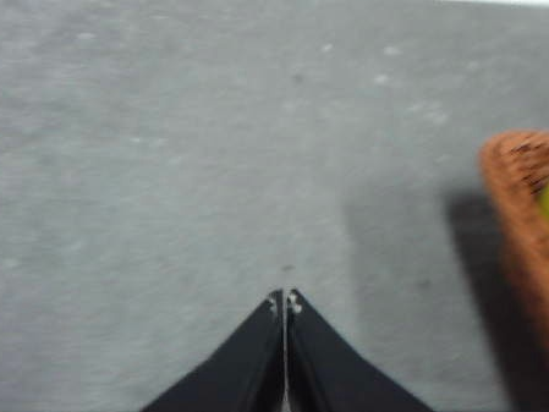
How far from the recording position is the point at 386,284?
29.3cm

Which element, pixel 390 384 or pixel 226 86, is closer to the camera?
pixel 390 384

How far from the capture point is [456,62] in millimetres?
541

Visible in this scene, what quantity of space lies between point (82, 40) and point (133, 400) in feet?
1.32

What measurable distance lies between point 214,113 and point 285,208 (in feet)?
0.43

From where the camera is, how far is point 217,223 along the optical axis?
0.33m

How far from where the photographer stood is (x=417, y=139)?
0.42 meters

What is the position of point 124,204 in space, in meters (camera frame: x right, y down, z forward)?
(-0.090, -0.001, 0.335)

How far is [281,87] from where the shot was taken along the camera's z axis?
476 millimetres

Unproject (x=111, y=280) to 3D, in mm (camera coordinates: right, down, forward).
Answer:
(-82, 38, 284)

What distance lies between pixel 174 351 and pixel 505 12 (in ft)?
2.02

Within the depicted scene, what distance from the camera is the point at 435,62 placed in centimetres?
53.8

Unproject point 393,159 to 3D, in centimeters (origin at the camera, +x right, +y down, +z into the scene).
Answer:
(8.4, -3.3, 39.1)

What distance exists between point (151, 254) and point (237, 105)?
0.18m

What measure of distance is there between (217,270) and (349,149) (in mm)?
154

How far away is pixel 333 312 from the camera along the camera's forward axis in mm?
275

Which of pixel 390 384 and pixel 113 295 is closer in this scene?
pixel 390 384

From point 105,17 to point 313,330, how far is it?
22.13 inches

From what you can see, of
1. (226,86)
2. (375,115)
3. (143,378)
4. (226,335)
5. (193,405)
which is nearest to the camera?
(193,405)

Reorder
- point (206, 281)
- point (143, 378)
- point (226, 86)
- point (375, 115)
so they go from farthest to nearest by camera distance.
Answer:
point (226, 86)
point (375, 115)
point (206, 281)
point (143, 378)

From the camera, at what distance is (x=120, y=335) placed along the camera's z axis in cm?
25.7

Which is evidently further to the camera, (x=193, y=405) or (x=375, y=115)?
(x=375, y=115)

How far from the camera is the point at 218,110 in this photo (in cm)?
43.6
